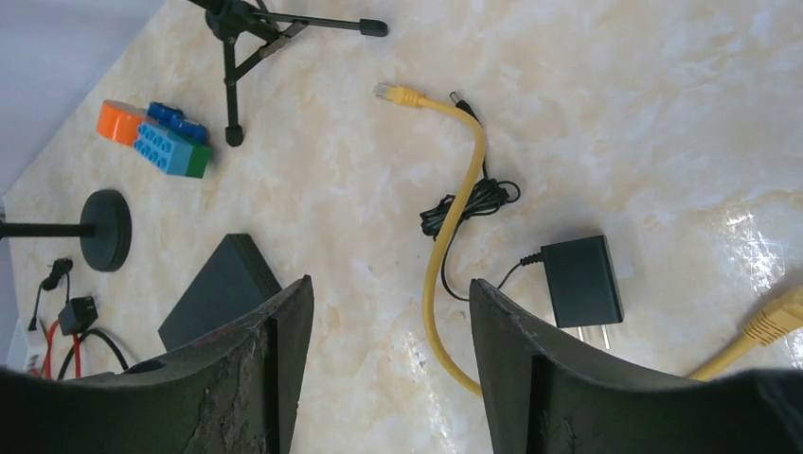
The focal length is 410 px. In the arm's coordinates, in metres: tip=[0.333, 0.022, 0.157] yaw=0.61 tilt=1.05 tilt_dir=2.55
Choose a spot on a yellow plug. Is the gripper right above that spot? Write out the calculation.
Yellow plug: pixel (776, 321)
Where the gripper would land: (508, 275)
Offset right in the picture ≈ 0.135 m
Offset up in the picture ≈ -0.020 m
Picture right, in the arm's axes = (cos(yaw), sin(yaw)) = (cos(0.61), sin(0.61)) = (0.820, 0.573)
Picture up, in the arm's axes = (-sin(yaw), cos(yaw)) = (-0.573, 0.820)
Move = offset right · picture right + offset up · picture up = 0.135 · (0.820, 0.573) + (-0.020) · (-0.573, 0.820) = (0.122, 0.061) m
New position = tip + move = (0.333, 0.022) + (0.122, 0.061) = (0.455, 0.083) m
Distance to move = √(0.122² + 0.061²) = 0.136 m
Lined up (within 0.02 m)? 0.136 ≥ 0.02, so no
